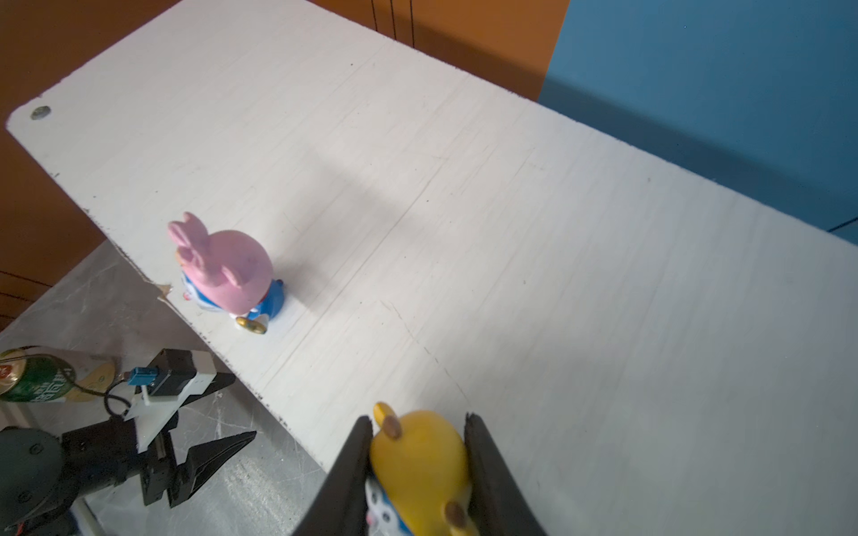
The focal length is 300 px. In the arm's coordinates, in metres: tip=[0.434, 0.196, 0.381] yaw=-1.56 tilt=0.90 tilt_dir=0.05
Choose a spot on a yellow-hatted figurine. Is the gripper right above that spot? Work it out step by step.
Yellow-hatted figurine: at (420, 458)
Spot straight below the gripper: (421, 433)
Offset right in the picture ≈ 0.000 m
Offset up in the picture ≈ -0.005 m
Picture right, in the arm's axes = (cos(yaw), sin(yaw)) = (cos(-1.56), sin(-1.56)) = (0.011, -1.000)
Picture up, in the arm's axes = (-sin(yaw), cos(yaw)) = (1.000, 0.011)
Move = offset right × picture right + offset up × picture up = 0.000 × (0.011, -1.000) + (-0.005) × (1.000, 0.011) = (-0.005, 0.000) m
Goal = tip + move = (0.434, 0.196) + (-0.005, 0.000) = (0.429, 0.196) m
Distance to move = √((-0.005)² + 0.000²) = 0.005 m
Lined up (within 0.02 m)? 0.005 < 0.02, so yes
